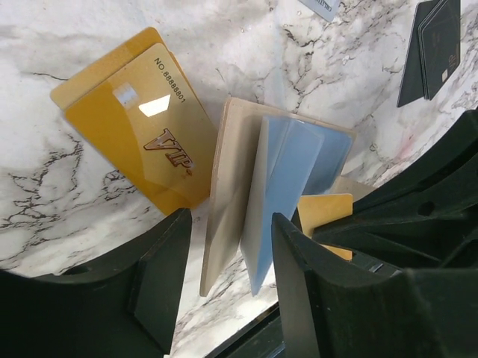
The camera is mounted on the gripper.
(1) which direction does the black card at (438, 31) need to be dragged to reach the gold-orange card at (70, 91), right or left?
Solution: left
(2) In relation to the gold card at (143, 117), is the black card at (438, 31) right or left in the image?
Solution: right
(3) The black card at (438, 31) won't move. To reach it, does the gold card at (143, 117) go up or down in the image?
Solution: up
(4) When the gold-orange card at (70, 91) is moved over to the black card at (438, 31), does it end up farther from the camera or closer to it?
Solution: farther
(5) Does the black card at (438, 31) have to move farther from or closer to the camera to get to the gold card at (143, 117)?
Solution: closer
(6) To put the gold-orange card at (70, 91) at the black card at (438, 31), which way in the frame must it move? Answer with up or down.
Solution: up
